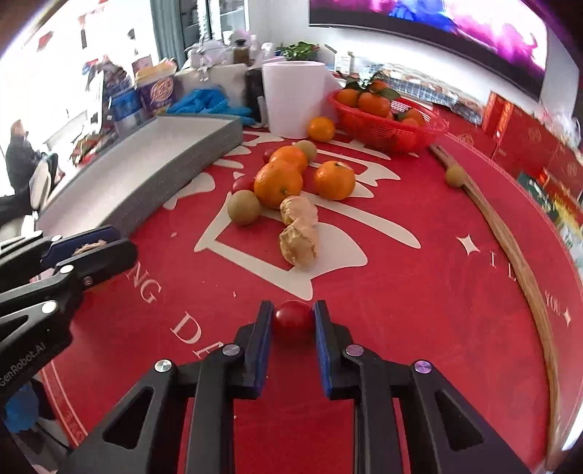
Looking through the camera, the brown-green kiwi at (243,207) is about 15.9 centimetres away.
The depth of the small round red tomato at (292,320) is 10.8 centimetres.
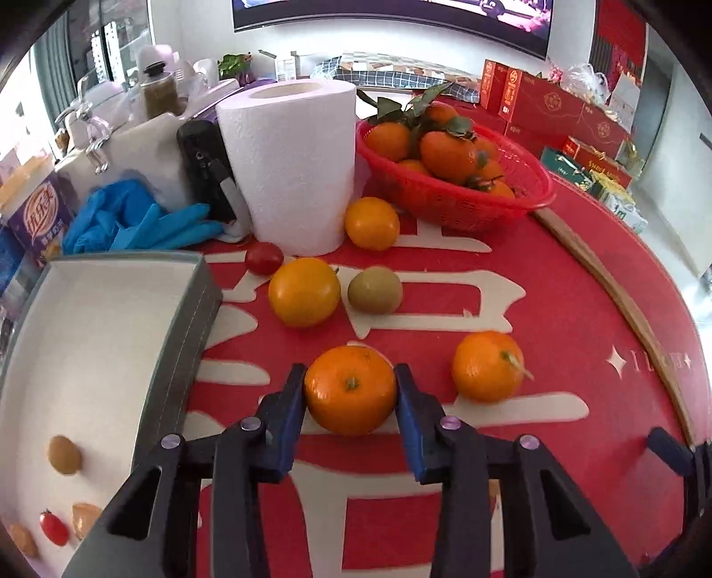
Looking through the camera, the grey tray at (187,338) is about 11.7 centimetres away.
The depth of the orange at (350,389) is 9.5 centimetres.
